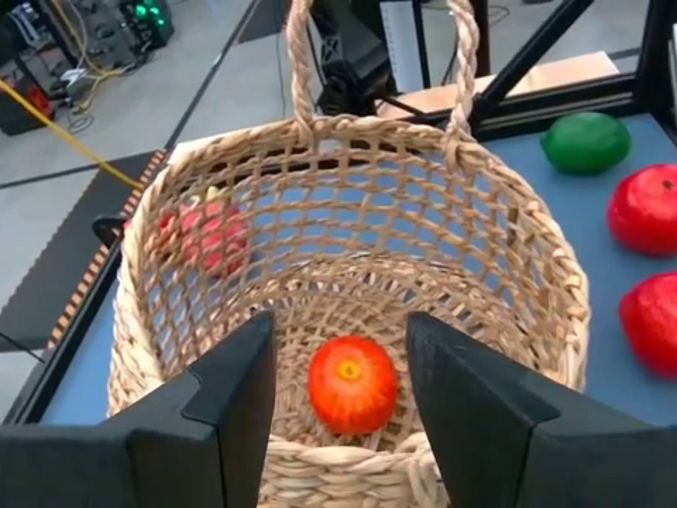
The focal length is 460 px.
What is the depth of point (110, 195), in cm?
278.7
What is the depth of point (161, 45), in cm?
480.5
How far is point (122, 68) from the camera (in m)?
4.635
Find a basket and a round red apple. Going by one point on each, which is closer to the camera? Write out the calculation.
Basket: at (399, 226), depth: about 43.7 cm
Round red apple: at (663, 209), depth: about 38.8 cm
Depths: 38.8 < 43.7
Closer to the camera: round red apple
